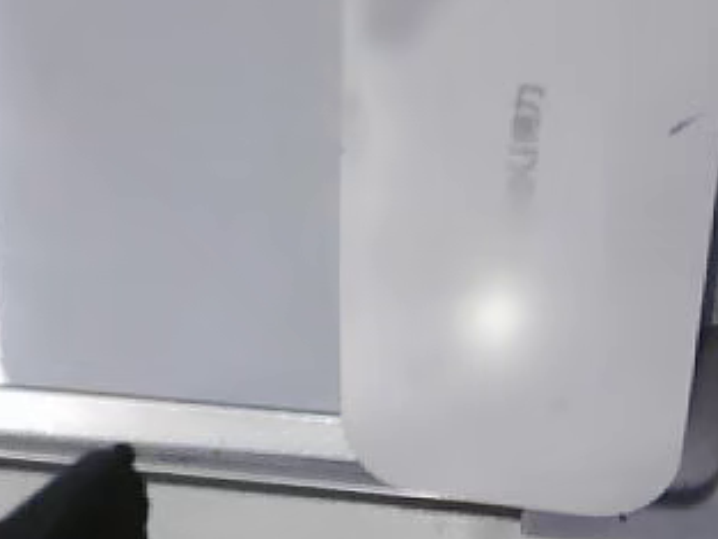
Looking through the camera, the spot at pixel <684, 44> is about 0.164 m away.
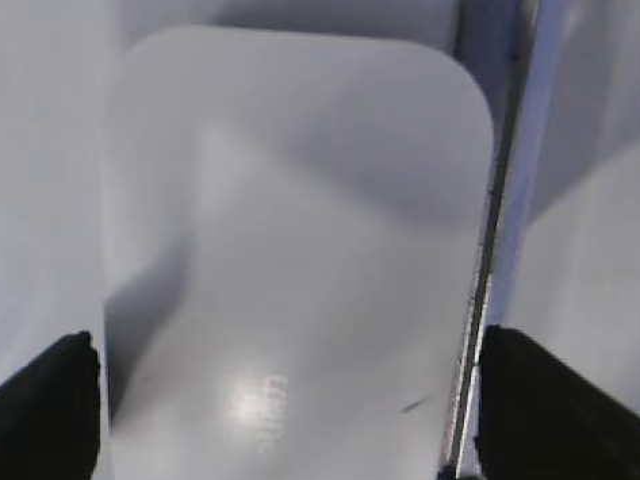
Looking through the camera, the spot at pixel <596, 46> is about 0.126 m away.
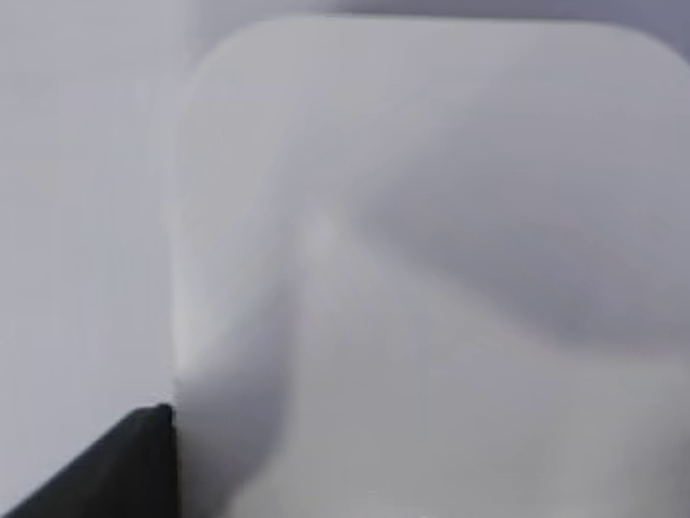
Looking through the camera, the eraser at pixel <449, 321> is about 0.104 m away.
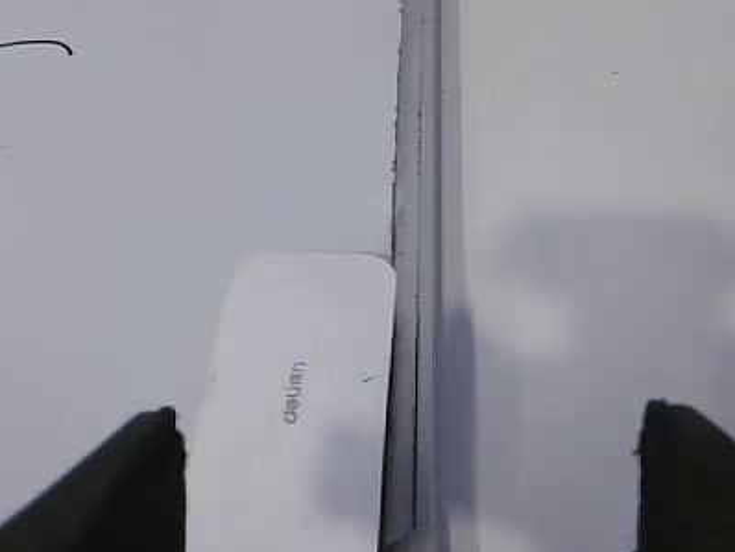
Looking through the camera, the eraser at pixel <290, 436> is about 0.287 m away.
